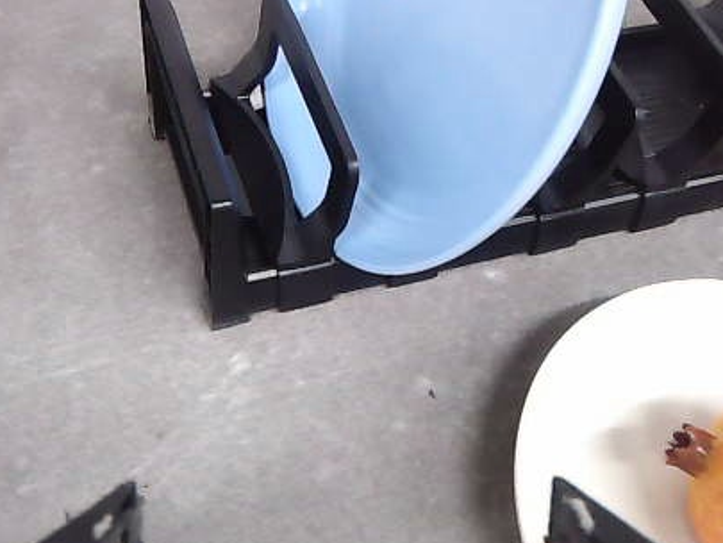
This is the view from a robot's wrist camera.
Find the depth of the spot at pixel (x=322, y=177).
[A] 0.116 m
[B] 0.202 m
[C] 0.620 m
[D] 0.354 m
D
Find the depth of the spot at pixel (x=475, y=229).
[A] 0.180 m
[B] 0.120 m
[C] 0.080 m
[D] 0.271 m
D
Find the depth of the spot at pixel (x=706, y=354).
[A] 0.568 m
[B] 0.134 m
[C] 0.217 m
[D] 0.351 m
D
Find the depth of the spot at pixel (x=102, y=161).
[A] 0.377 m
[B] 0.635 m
A
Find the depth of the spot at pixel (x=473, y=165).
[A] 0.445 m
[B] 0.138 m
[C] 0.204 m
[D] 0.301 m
D
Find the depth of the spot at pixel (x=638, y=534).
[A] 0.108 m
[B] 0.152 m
A
